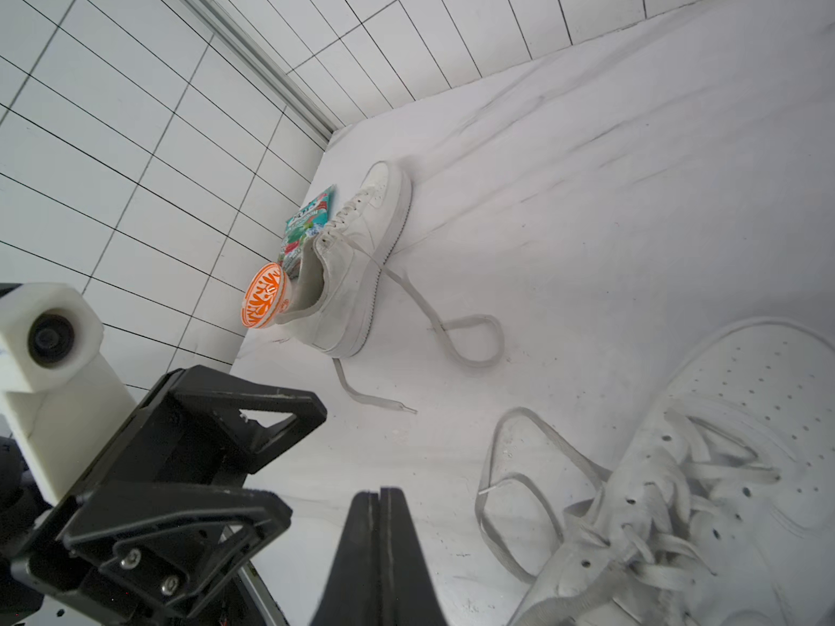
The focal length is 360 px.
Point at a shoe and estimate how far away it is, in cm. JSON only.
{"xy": [329, 311], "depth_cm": 44.4}
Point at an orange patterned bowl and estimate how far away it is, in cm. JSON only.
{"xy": [269, 294], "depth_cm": 63.6}
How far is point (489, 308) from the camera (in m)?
0.380
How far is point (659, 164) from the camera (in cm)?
31.9
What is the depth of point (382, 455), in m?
0.403
